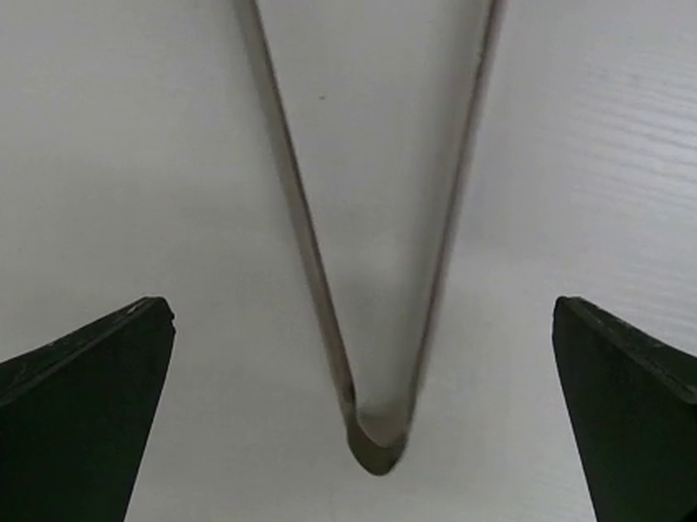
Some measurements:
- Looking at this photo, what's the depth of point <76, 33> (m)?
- Approximately 0.255 metres.
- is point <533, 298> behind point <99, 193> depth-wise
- No.
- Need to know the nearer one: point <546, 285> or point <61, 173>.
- Point <546, 285>.
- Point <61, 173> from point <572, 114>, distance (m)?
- Approximately 0.197 metres.
